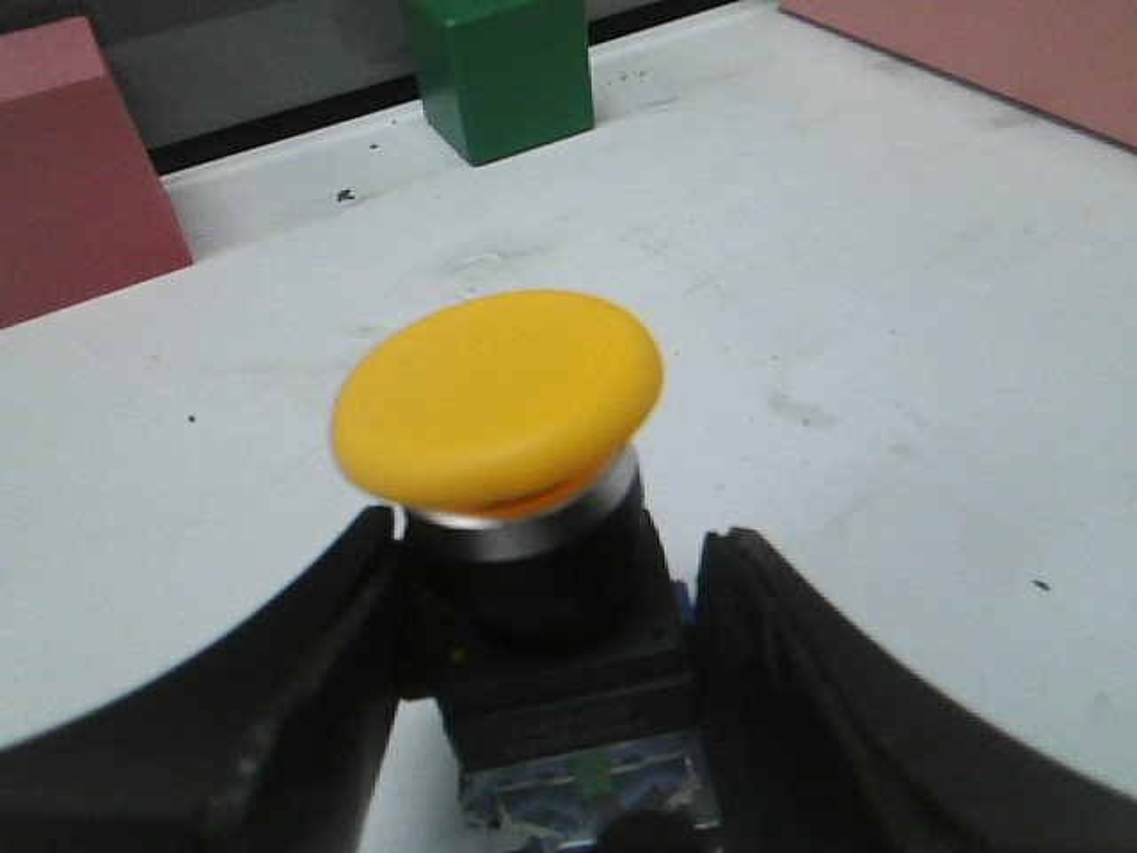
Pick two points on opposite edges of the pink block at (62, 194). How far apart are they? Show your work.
True size ≈ 8.1 cm
Edges: (8, 33), (97, 296)
Apparent size = √((97 − 8)² + (296 − 33)²) = 278 px
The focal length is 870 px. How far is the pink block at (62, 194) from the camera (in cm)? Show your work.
Distance = focal length × true size / apparent size = 870 × 8.1 / 278 = 25.3 cm
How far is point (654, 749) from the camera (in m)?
0.12
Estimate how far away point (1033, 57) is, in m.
0.27
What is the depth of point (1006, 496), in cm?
17.3
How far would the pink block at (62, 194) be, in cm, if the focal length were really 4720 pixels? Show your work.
Distance = focal length × true size / apparent size = 4720 × 8.1 / 278 = 137.5 cm
